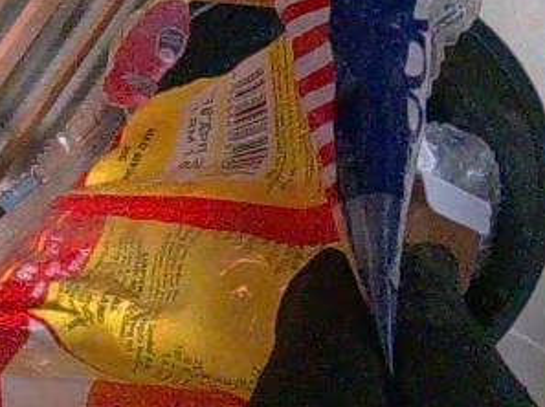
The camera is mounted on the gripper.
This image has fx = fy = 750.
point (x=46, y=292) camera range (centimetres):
15
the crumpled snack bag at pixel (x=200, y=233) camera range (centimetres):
14
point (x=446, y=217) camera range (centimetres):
42
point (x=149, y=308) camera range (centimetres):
13
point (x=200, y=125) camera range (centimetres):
17
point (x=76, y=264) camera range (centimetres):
15
